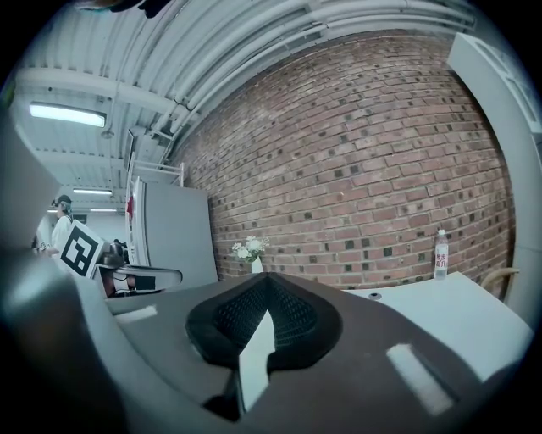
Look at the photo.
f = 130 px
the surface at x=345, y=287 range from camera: 55 centimeters
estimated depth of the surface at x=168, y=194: 78 centimeters
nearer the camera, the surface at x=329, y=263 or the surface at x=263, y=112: the surface at x=329, y=263
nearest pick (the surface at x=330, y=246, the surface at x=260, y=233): the surface at x=330, y=246
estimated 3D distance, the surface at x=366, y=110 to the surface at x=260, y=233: 96 centimeters
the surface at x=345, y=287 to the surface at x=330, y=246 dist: 24 centimeters
